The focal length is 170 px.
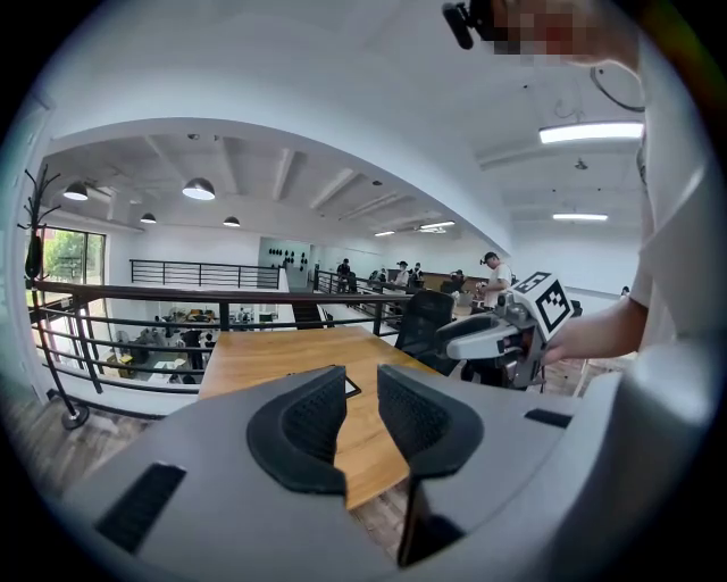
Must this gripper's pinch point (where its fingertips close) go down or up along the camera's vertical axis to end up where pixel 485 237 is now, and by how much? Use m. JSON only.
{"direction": "up", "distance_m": 1.046}

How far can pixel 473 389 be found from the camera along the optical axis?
6.2 centimetres

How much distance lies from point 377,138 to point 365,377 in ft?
6.631

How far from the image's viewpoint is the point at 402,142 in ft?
5.193

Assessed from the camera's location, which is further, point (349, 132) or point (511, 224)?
point (511, 224)

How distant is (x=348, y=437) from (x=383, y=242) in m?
6.500

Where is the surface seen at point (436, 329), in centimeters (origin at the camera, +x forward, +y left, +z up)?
(90.3, -42.8, -24.6)

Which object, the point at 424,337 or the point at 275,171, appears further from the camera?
the point at 275,171

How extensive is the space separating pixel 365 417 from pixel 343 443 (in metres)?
0.126

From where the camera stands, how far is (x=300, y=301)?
4.073 ft

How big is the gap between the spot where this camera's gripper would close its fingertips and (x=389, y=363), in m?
0.848

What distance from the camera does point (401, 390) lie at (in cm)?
8.2

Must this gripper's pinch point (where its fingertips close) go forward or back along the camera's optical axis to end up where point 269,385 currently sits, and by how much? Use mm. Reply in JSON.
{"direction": "back", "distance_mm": 35}

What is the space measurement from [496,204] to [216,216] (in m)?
8.015

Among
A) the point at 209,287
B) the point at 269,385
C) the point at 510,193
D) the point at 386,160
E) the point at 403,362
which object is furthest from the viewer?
the point at 209,287

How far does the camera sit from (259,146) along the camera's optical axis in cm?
275.0

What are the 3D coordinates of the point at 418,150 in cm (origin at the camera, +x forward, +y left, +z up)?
(172.9, -71.2, 166.7)

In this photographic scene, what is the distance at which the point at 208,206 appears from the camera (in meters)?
4.083

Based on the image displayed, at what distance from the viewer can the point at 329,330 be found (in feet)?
4.012

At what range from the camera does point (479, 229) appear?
2.681 m

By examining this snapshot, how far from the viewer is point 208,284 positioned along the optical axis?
4642mm

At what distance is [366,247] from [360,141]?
5.145 m

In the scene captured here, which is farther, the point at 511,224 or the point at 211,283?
the point at 211,283

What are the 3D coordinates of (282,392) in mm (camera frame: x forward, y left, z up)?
(69, 37, -51)

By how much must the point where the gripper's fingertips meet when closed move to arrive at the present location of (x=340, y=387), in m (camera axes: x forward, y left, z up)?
(-0.008, 0.021, -0.013)

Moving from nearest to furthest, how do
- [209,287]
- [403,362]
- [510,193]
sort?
[403,362] → [510,193] → [209,287]

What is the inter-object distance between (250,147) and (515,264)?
7.560 meters
